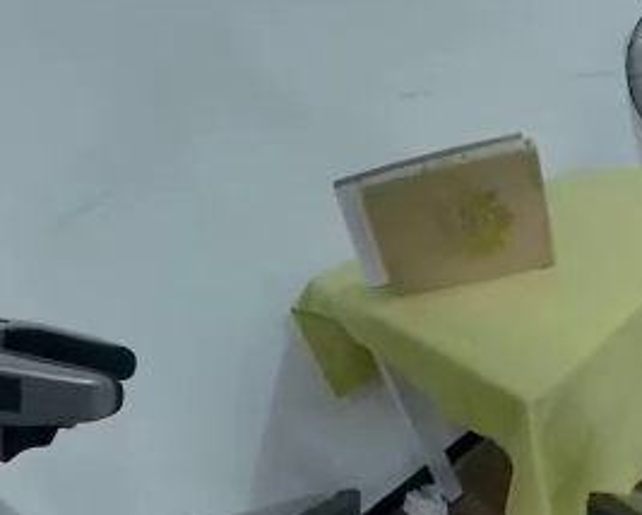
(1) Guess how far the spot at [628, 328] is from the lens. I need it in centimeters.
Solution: about 23.8cm
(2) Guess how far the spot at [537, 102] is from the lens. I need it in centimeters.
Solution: about 101.3cm
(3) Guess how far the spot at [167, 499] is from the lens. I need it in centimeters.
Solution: about 77.5cm
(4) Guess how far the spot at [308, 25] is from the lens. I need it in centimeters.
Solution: about 79.7cm
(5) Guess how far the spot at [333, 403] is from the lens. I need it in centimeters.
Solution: about 89.0cm
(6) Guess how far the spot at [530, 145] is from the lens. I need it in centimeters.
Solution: about 37.2cm
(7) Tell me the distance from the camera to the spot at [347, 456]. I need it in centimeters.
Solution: about 91.1cm
